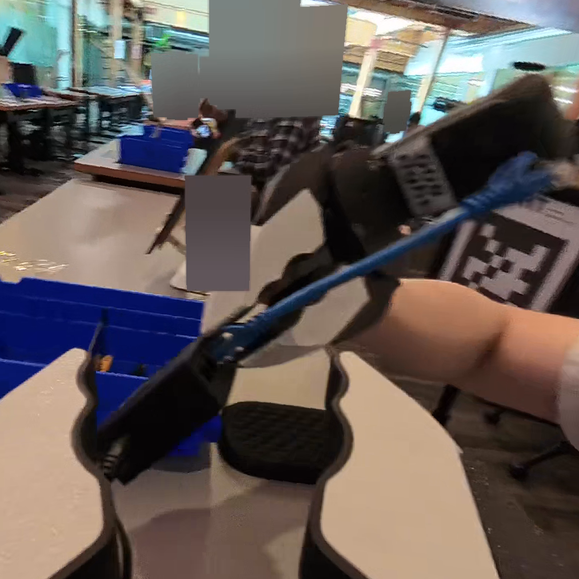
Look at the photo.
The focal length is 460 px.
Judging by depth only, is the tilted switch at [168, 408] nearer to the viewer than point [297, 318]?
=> yes
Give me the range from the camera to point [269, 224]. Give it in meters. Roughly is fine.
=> approx. 0.22 m
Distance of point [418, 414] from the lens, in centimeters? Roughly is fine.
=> approx. 10 cm
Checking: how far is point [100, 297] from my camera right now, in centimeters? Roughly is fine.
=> approx. 58 cm
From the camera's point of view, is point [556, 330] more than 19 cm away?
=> yes
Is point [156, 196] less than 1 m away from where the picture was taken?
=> no
